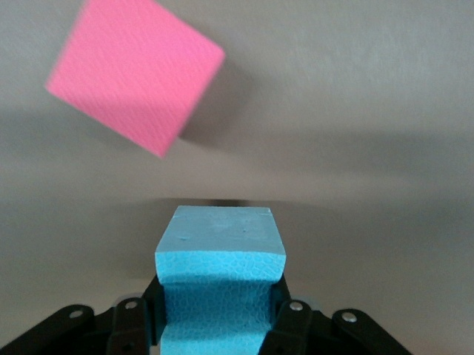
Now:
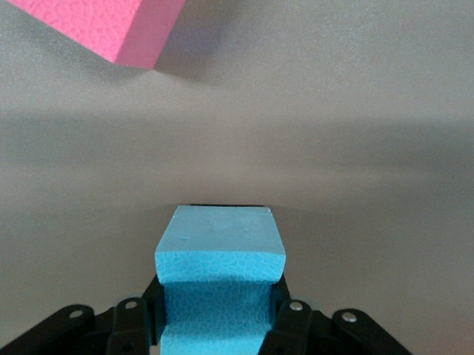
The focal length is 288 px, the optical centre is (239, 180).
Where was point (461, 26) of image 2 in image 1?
[426, 113]
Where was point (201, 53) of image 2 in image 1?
[218, 127]
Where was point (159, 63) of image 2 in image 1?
[183, 133]
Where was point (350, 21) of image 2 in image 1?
[340, 106]
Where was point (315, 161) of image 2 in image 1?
[308, 213]
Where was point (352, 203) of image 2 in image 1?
[337, 248]
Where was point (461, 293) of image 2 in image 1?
[426, 322]
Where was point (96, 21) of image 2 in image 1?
[151, 130]
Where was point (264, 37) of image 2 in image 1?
[271, 116]
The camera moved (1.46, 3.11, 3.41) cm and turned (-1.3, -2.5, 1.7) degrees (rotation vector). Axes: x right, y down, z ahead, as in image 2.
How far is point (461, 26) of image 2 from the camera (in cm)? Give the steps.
In image 1: (426, 113)
Lens distortion: small
Corrected for the turn = (426, 113) rotated by (1.3, 2.5, -1.7) degrees = (443, 98)
Shift in y = 98 − 26 = 72 px
Pixels from centre = 98 − 180 = -82 px
Depth = (focal length × move down − pixels from centre × move ahead) / shift = (288 × 3.11 − (-82) × 3.41) / 72 = (895.68 − (-279.62)) / 72 = 1175.3 / 72 = 16.3 cm
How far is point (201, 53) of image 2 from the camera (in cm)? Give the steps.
In image 1: (218, 127)
Lens distortion: small
Corrected for the turn = (218, 127) rotated by (1.3, 2.5, -1.7) degrees = (229, 121)
Shift in y = 121 − 53 = 68 px
Pixels from centre = 121 − 180 = -59 px
Depth = (focal length × move down − pixels from centre × move ahead) / shift = (288 × 3.11 − (-59) × 3.41) / 68 = (895.68 − (-201.19)) / 68 = 1096.87 / 68 = 16.1 cm
